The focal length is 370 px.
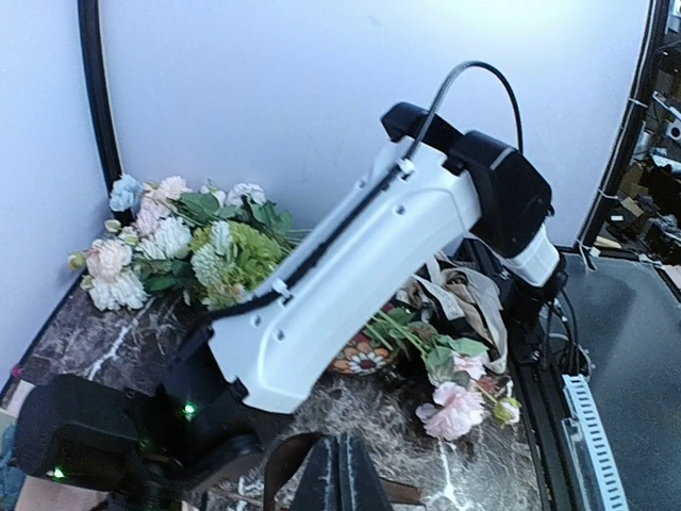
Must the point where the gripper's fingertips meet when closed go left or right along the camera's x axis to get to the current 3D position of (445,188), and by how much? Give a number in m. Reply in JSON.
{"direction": "right", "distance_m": 0.060}

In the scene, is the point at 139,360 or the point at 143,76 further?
the point at 143,76

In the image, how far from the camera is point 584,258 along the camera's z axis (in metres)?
0.667

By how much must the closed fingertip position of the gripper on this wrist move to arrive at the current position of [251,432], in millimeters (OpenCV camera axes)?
(-50, 52, 108)

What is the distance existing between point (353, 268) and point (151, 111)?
0.600 m

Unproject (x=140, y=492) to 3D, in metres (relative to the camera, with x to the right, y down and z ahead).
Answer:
(-0.123, 0.153, 0.181)

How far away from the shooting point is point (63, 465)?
0.138m

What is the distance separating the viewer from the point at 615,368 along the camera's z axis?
44.1cm

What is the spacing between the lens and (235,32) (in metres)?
0.501

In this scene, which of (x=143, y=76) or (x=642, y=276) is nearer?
(x=143, y=76)

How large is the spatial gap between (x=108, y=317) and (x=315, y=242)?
445 mm

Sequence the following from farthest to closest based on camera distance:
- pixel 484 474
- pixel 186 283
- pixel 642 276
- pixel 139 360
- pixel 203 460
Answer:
pixel 642 276
pixel 186 283
pixel 139 360
pixel 484 474
pixel 203 460

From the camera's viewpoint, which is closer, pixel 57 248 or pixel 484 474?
pixel 484 474

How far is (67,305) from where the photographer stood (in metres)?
0.501

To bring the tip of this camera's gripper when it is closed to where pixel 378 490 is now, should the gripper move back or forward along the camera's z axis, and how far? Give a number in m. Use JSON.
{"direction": "back", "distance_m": 0.029}

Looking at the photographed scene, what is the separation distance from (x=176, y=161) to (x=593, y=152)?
0.819 metres

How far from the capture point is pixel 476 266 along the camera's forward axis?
2.097 ft

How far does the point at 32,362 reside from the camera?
40.1 cm

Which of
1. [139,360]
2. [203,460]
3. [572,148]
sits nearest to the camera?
[203,460]

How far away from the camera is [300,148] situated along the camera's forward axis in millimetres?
628

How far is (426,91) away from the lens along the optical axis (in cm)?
54.3

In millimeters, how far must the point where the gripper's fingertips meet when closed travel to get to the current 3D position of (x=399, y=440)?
331

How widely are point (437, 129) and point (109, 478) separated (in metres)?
0.307

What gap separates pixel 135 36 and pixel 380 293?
62.6cm

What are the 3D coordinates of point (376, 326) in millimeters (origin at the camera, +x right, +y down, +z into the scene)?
(61, 94, 487)

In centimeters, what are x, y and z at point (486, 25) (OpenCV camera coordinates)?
(24.6, -36.6, 46.0)

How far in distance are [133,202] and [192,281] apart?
0.672ft
